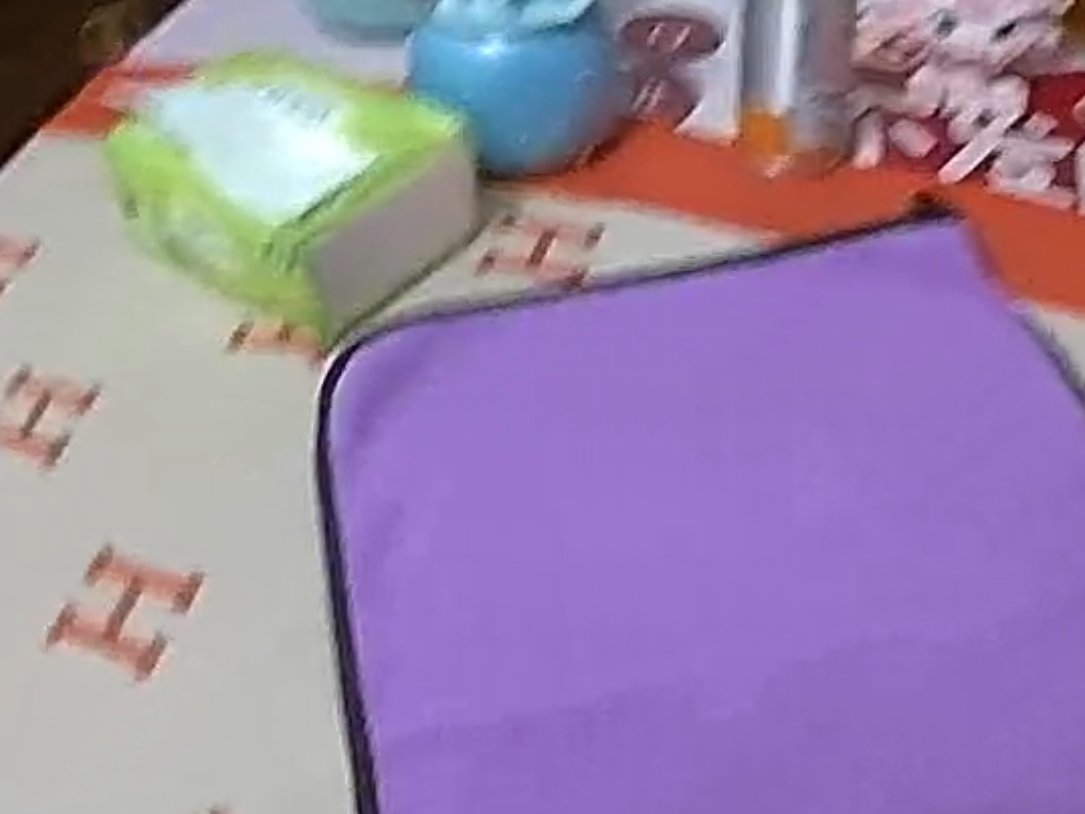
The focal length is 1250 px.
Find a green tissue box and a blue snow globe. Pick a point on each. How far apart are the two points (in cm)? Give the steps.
Green tissue box: pixel (289, 182), depth ≈ 46.9 cm
Blue snow globe: pixel (522, 31), depth ≈ 51.4 cm
Offset in the image plane ≈ 12.3 cm
Depth offset = 51.4 − 46.9 = 4.5 cm
Straight-line distance = √(offset in the image plane² + depth offset²) = √(12.3² + 4.5²) = 13.1 cm
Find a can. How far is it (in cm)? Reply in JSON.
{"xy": [799, 31], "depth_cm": 49.3}
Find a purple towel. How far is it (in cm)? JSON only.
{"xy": [774, 637], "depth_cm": 38.7}
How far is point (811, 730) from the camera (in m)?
0.364
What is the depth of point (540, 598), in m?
0.404
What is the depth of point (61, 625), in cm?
42.4
